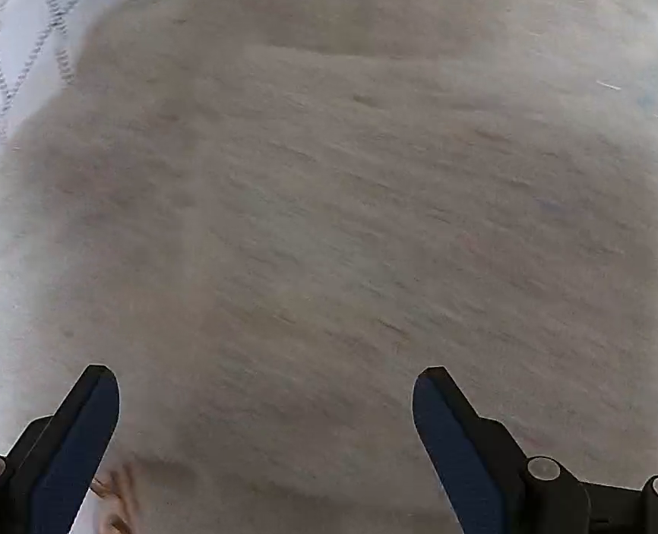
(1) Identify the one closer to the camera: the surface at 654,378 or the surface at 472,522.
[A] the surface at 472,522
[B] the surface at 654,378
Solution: [A]
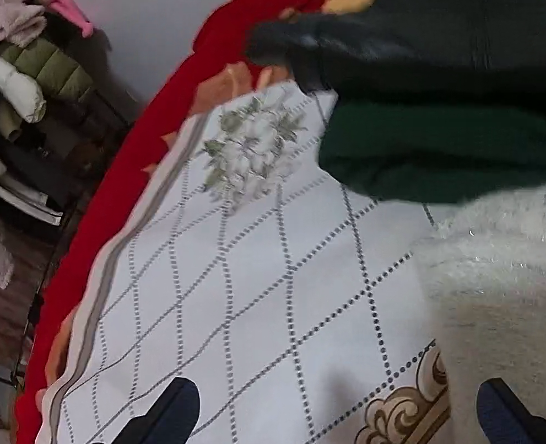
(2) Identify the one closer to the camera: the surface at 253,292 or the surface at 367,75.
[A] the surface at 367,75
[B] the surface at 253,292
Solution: [A]
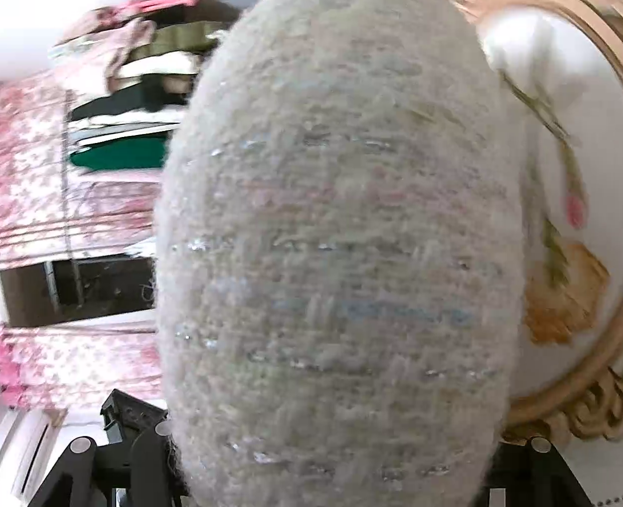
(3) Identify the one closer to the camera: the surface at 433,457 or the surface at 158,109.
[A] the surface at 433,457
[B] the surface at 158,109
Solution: [A]
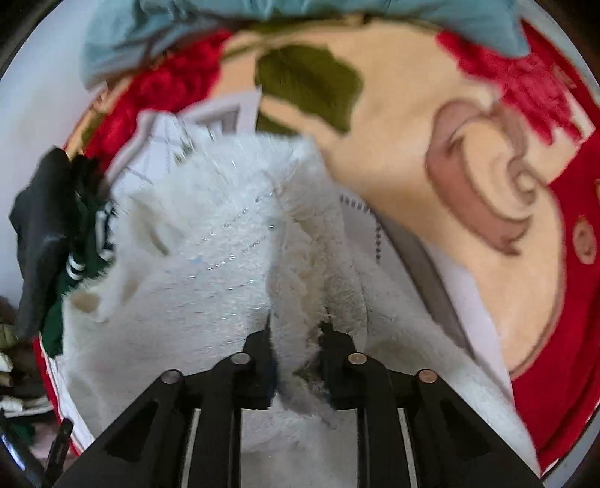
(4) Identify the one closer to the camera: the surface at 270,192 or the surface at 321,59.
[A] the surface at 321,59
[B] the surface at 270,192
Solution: [B]
